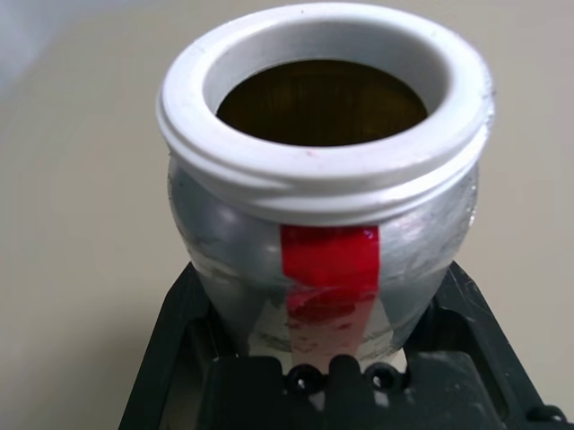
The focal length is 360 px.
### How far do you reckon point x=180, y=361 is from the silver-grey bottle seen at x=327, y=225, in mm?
46 mm

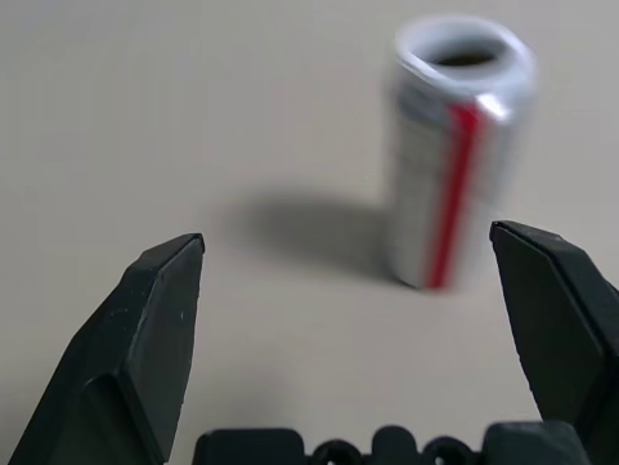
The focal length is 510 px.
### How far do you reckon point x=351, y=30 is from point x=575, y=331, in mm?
329 mm

